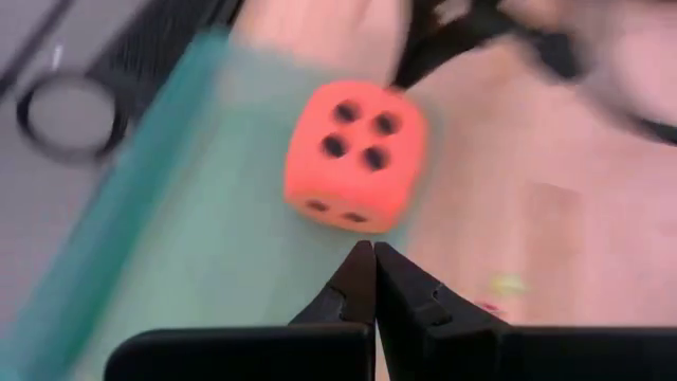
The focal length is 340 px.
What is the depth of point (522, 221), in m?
0.283
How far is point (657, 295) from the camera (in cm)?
26.9
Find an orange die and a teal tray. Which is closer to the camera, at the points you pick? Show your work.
Orange die: pixel (355, 153), depth ≈ 20.1 cm
Teal tray: pixel (191, 253), depth ≈ 25.3 cm
Depths: 20.1 < 25.3
Answer: orange die
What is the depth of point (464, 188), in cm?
29.0
